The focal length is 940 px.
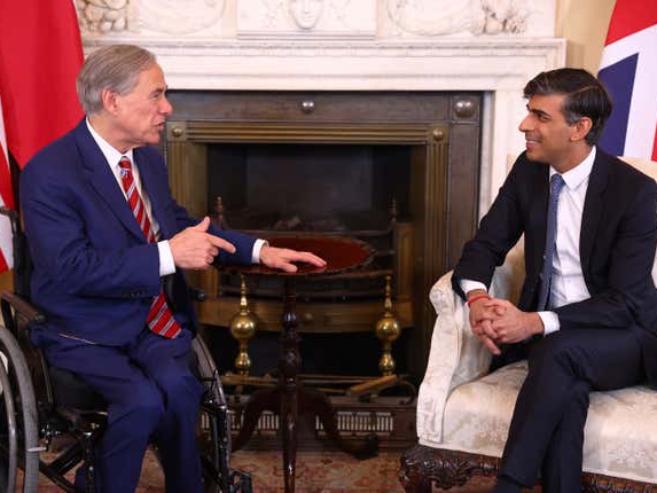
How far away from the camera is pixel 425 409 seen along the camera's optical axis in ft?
7.53

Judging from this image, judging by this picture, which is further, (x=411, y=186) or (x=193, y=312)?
(x=411, y=186)

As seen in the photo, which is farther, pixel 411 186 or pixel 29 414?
pixel 411 186

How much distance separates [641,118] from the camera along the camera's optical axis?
302 centimetres

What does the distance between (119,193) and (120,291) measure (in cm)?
25

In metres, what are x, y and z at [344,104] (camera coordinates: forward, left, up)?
(3.47, -0.06, 0.52)

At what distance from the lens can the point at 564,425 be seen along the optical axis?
2.14 m

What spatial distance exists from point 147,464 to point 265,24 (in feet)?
5.07

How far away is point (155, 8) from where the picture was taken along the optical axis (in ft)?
10.8

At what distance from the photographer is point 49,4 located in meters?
3.02

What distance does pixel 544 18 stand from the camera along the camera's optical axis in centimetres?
329

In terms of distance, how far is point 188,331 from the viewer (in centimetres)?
238

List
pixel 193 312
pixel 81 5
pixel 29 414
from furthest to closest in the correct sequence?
pixel 81 5 → pixel 193 312 → pixel 29 414

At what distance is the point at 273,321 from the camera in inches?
142

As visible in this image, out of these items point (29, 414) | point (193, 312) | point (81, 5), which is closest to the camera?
point (29, 414)

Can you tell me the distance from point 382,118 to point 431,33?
366mm

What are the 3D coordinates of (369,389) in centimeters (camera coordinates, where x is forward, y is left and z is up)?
(326, -14, -50)

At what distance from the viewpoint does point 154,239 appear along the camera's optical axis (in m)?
2.39

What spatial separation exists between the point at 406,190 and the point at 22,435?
2000 millimetres

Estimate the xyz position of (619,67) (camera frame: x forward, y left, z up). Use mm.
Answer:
(3045, -944, 582)

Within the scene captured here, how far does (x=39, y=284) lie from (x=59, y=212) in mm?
212

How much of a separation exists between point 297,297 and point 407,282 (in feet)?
1.42
